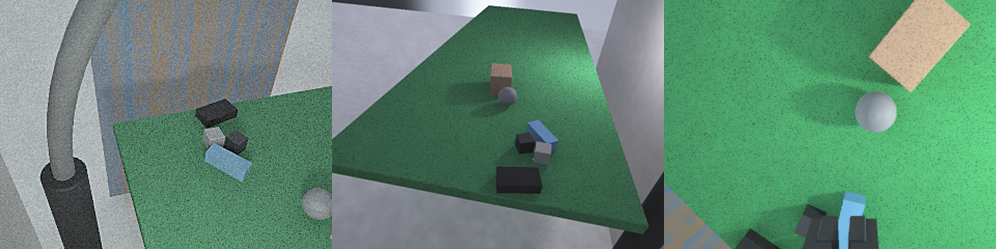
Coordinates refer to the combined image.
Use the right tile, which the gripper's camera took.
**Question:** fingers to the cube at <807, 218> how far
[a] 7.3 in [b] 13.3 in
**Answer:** b

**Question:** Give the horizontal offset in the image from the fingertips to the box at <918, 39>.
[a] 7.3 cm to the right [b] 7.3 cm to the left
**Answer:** a

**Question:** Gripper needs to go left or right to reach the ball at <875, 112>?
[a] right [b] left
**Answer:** a

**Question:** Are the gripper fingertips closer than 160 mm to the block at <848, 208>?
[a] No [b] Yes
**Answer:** a

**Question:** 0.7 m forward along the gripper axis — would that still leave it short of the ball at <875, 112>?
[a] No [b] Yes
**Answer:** a

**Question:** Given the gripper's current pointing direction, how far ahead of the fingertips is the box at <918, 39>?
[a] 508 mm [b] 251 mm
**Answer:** b

